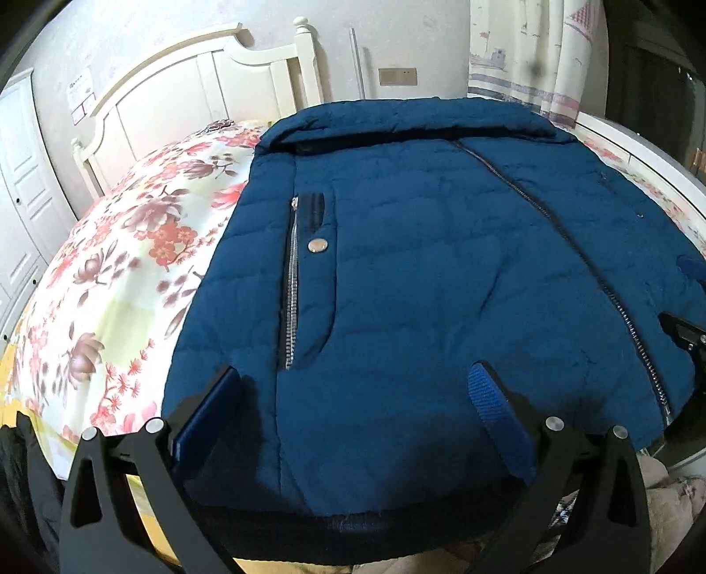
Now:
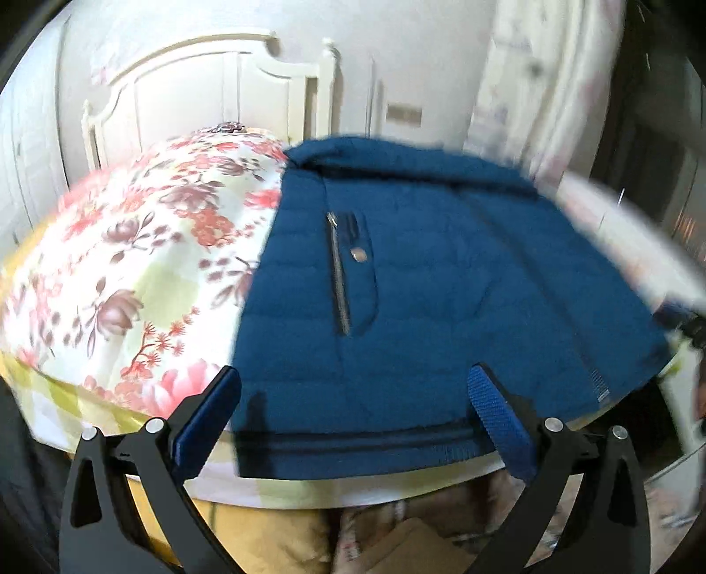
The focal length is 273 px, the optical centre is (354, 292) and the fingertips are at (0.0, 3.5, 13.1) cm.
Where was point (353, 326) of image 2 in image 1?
[298, 354]
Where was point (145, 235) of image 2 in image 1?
[108, 267]
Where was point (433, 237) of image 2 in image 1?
[421, 205]
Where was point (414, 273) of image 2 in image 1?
[391, 261]
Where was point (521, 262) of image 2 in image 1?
[544, 219]
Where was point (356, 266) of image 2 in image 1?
[313, 263]
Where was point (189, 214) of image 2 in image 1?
[148, 234]
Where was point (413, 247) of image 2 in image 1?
[393, 224]
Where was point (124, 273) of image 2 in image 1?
[87, 315]
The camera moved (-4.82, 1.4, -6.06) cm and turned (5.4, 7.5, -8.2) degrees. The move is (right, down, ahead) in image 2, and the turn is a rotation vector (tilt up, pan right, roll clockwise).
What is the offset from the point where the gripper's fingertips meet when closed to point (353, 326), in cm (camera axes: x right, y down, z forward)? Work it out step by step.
Same point in image 1: (298, 354)
Lens distortion: small
With the camera's turn undone = (298, 354) rotated by (-5.4, -7.5, 8.2) degrees = (247, 373)
Disparity in x = 247 - 353 = -106 px
Pixels from centre = 247 - 354 = -107 px
Depth = (focal length × move right - pixels from centre × move ahead) / disparity = (273 × (-4.82) - (-107) × (-6.06)) / (-106) = (-1315.86 - 648.42) / (-106) = -1964.28 / (-106) = 18.5 cm
Right of the camera = (x - centre x) × depth / focal length = (353 - 354) × 18.5 / 273 = -0.1 cm
Down from the camera = (y - centre y) × depth / focal length = (326 - 292) × 18.5 / 273 = 2.3 cm
From the fingertips = (right, down, depth) - fingertips = (-0.1, 2.3, 18.5) - (0.0, 3.5, 13.1) = (-0.1, -1.2, 5.4) cm
Would the fingertips close on that exact spot? no
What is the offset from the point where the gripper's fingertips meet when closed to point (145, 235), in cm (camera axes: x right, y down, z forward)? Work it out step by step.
Same point in image 1: (108, 267)
Lens distortion: too large to triangulate
Depth by eye ≈ 22.3 cm
Right of the camera ≈ -22.3 cm
Down from the camera ≈ -6.1 cm
From the fingertips = (right, down, depth) - fingertips = (-22.3, -6.1, 22.3) - (0.0, 3.5, 13.1) = (-22.3, -9.6, 9.2) cm
Would the fingertips close on that exact spot? no
